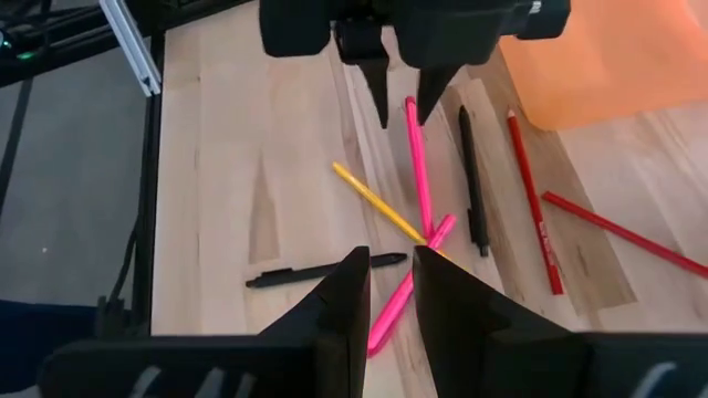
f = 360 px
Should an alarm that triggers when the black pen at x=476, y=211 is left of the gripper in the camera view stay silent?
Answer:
yes
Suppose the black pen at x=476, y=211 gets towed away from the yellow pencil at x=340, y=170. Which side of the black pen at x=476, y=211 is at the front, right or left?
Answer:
right
